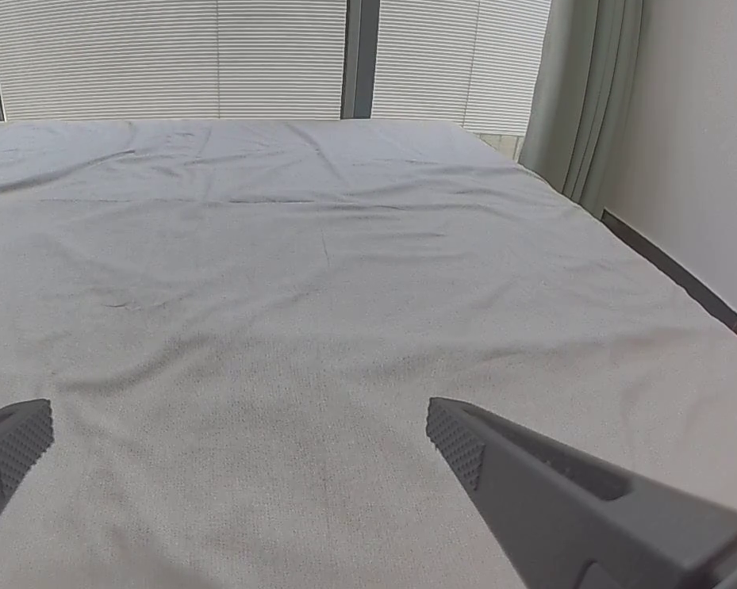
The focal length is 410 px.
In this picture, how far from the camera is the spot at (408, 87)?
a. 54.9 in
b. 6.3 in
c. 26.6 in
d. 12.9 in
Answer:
a
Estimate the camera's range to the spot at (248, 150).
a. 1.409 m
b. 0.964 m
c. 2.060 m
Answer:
b
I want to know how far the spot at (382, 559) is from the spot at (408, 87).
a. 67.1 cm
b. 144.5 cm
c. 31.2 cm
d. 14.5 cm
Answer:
b
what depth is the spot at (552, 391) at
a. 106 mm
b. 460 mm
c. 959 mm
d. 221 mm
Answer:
b
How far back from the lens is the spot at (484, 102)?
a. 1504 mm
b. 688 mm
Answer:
a
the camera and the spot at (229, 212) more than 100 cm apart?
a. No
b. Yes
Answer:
a
